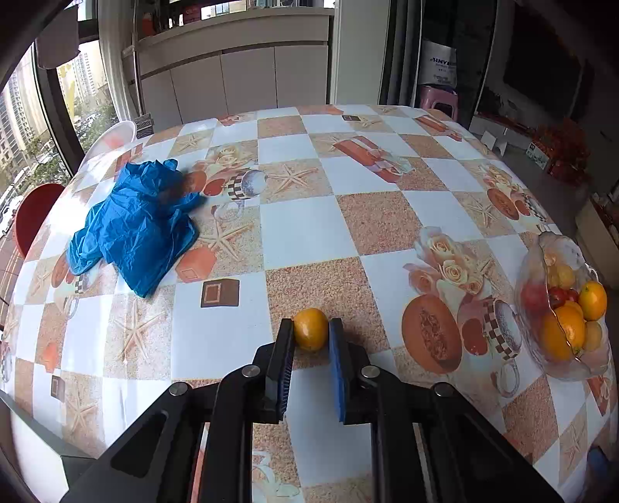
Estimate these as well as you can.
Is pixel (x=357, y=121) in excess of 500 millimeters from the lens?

no

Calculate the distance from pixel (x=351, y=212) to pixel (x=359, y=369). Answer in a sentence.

They're about 131 millimeters apart.

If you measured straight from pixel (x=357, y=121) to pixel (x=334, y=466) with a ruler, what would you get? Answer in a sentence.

They're about 380 millimeters apart.

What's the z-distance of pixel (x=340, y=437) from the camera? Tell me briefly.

About 96 millimeters.

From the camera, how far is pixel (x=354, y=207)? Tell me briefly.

Approximately 188 millimeters.

